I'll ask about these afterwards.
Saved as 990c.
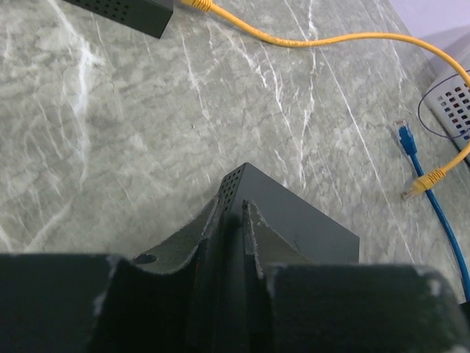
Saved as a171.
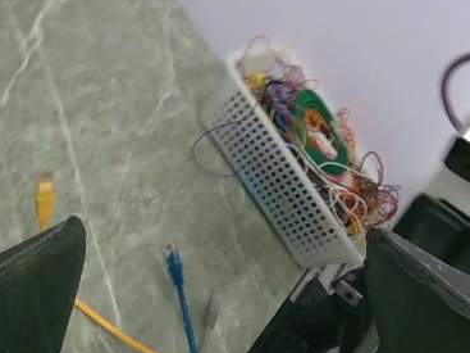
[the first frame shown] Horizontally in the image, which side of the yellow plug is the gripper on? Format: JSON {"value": "left"}
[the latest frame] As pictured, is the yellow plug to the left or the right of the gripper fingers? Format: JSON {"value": "left"}
